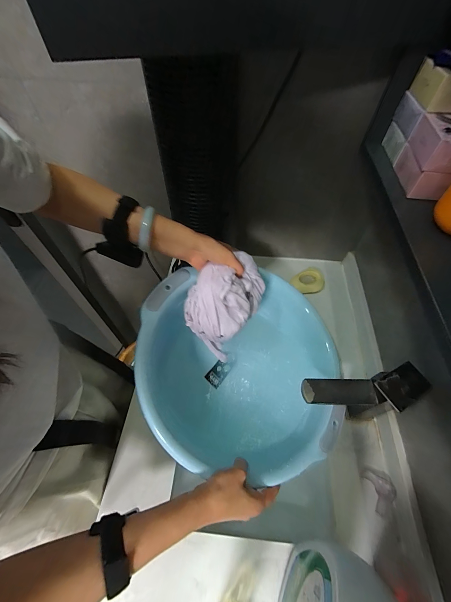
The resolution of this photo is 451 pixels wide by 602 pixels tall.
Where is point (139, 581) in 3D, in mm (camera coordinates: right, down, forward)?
(-129, 420, 378)

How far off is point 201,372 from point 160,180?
435mm

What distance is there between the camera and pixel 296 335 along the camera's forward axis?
547mm

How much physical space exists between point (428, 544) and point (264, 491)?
0.258m

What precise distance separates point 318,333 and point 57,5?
1.852 feet

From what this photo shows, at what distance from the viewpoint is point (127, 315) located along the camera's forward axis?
1078 mm

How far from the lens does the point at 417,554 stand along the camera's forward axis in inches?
14.72

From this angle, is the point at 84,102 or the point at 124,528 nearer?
the point at 124,528

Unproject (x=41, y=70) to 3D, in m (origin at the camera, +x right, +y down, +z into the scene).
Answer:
(-0.310, -0.386, 0.424)

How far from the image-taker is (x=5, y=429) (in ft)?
0.780

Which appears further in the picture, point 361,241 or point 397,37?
point 361,241

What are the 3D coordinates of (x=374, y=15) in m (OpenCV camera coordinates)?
(0.178, -0.340, 0.301)

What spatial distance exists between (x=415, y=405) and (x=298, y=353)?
0.672 feet

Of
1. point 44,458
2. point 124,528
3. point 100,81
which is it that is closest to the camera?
point 124,528

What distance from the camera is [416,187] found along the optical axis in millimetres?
326

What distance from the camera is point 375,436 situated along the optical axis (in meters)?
0.473

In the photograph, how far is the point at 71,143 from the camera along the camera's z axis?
0.526 metres

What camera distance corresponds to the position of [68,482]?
1.181 ft

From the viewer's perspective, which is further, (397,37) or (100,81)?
(100,81)

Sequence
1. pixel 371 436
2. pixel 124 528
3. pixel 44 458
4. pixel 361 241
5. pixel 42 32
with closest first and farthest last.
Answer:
pixel 42 32
pixel 124 528
pixel 44 458
pixel 371 436
pixel 361 241

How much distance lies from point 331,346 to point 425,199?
0.299 meters

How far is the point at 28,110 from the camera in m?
0.479

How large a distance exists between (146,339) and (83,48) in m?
0.346
